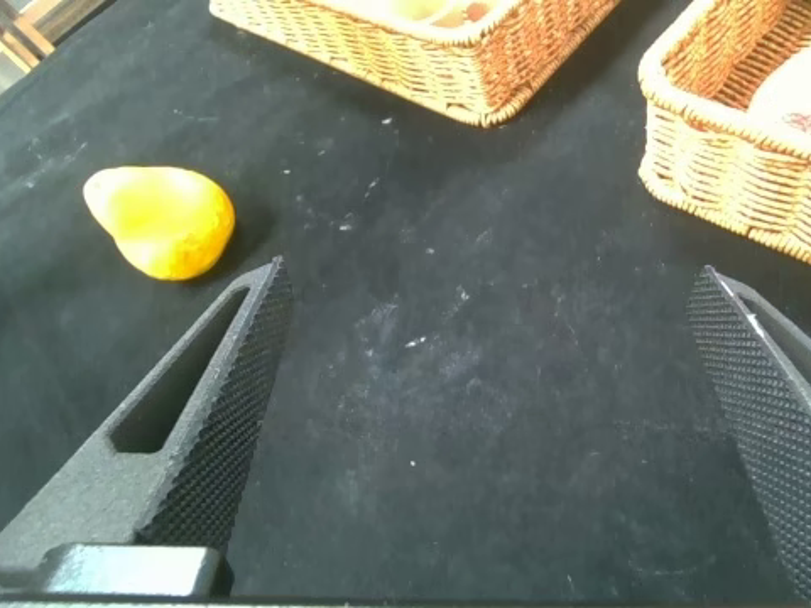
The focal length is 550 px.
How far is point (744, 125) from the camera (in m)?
0.22
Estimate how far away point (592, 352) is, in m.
0.26
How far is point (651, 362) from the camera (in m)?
0.25
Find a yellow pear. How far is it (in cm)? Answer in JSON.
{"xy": [161, 220], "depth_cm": 33.0}
